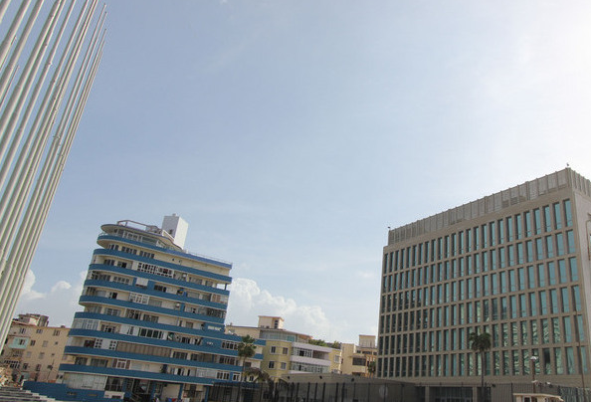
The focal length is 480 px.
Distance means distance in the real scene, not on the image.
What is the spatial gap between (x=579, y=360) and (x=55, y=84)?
184ft

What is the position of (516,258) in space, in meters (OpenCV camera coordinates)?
(29.50, 7.63, 61.48)

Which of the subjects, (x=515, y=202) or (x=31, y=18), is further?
(x=515, y=202)

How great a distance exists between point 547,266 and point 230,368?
49153mm

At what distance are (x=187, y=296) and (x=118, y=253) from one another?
12.3 meters

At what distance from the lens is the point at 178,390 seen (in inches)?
2784

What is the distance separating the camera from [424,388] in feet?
220

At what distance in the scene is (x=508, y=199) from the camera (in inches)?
2586

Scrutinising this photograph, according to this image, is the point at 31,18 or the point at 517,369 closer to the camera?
the point at 31,18

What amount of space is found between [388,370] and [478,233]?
26.4 meters

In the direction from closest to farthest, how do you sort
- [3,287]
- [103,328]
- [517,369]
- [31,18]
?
[31,18], [3,287], [517,369], [103,328]

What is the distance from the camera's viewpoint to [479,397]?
58.9 m

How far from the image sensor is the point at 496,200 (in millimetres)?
67581

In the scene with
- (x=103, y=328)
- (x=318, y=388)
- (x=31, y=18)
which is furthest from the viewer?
(x=103, y=328)

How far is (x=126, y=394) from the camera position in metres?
65.7

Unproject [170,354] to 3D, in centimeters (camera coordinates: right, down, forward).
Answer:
(-1801, 2241, 7131)

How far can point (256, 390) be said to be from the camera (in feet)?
169

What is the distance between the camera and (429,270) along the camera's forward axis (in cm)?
7433

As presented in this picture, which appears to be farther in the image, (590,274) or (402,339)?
(402,339)

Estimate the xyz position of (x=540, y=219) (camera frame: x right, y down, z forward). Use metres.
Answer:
(31.88, 2.40, 59.74)

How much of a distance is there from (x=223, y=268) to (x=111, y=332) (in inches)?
789

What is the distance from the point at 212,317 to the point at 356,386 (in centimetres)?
3695

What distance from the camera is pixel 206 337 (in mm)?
75156
